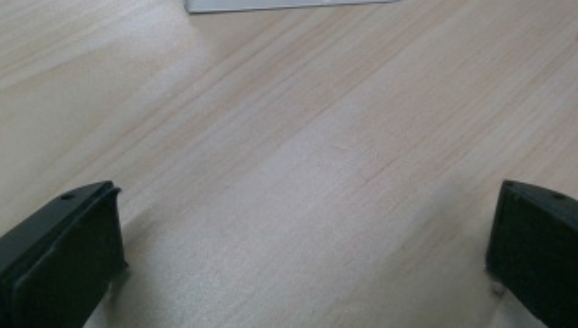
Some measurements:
Question: I wonder if point (72, 220) is further away from the camera than point (268, 242).
Answer: No.

Question: Along the viewing direction, how far away is point (421, 60)? No need to be exact.
Answer: Approximately 0.13 m.

Question: Depth to point (233, 323), please. No need to be exact.
Answer: Approximately 0.09 m.

